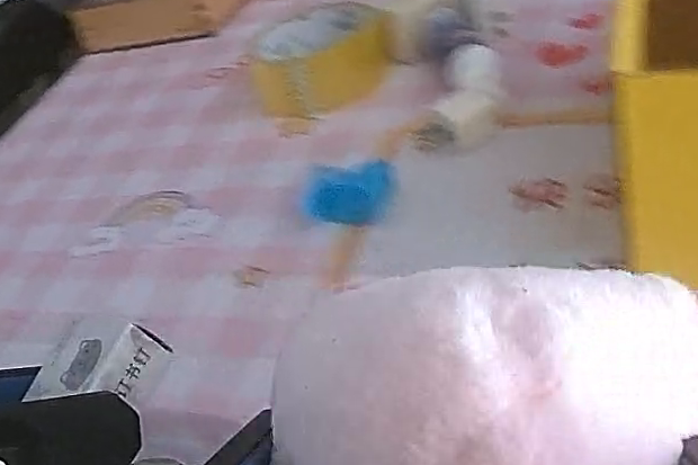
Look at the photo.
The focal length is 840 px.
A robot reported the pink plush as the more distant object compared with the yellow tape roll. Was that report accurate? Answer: no
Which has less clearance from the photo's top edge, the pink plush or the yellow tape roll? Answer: the yellow tape roll
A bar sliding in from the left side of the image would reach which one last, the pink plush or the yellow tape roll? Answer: the pink plush
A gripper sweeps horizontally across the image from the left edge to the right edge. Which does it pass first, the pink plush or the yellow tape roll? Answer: the yellow tape roll
